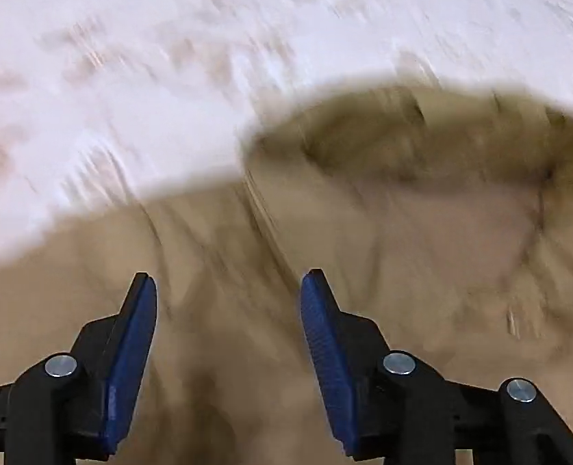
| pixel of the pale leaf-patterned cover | x=157, y=28 |
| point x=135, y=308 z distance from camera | 3.8 inches |
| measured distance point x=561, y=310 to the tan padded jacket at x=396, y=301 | 4.0 inches |
